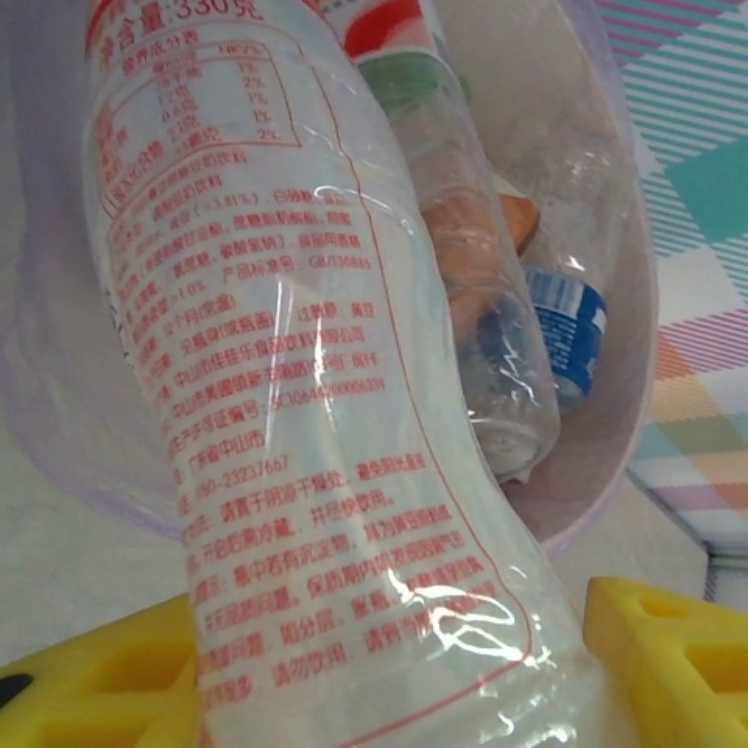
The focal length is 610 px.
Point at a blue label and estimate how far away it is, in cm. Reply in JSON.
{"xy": [568, 304], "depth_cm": 25.8}
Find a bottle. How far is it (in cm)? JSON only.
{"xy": [391, 38], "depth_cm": 18.8}
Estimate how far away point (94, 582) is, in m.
0.379
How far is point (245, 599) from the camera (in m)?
0.060
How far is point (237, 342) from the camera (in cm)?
6.9
